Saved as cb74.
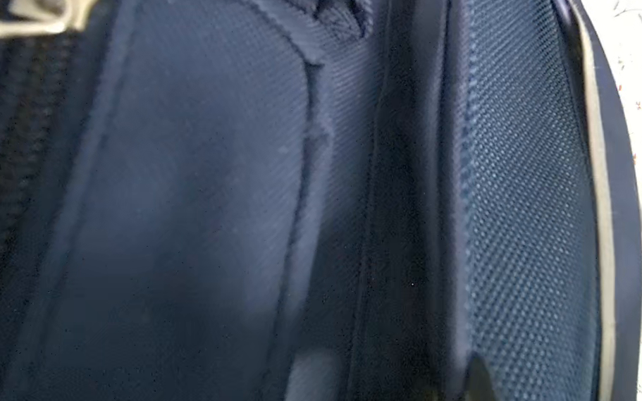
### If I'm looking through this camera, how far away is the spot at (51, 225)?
0.074 meters.

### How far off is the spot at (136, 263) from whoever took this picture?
0.079 meters.

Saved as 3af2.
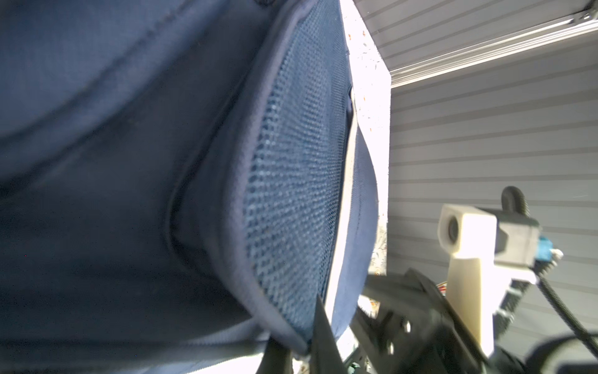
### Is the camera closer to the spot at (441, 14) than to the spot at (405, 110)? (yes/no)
Yes.

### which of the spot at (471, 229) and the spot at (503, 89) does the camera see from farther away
The spot at (503, 89).

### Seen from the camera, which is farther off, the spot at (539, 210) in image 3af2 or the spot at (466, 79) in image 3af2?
The spot at (466, 79) in image 3af2.

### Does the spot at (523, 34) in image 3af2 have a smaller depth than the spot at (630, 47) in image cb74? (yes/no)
No.

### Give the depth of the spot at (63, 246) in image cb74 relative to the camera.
0.074 meters.

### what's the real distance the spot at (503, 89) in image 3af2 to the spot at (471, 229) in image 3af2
0.669 meters.

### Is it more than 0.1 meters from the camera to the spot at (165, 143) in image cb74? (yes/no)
No.

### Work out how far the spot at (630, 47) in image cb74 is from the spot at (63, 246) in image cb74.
0.489 meters.

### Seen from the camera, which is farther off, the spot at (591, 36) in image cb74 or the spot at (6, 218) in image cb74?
The spot at (591, 36) in image cb74.

